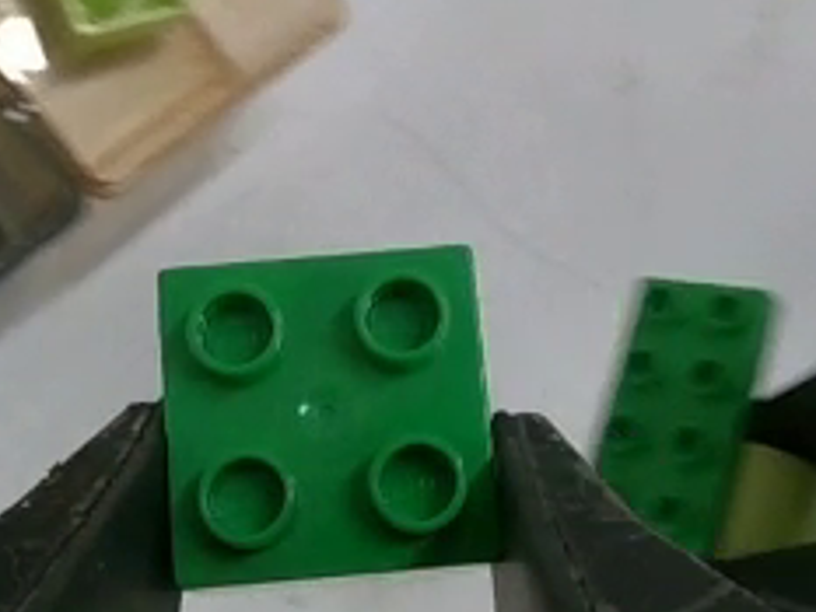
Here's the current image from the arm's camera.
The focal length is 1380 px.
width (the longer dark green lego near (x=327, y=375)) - 3.0 cm
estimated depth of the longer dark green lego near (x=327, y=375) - 13.1 cm
